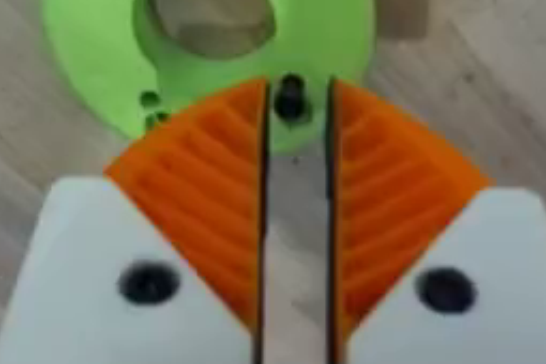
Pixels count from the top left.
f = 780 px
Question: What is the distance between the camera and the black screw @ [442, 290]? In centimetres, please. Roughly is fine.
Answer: 11

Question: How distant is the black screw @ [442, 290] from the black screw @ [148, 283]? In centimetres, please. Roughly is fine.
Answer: 4

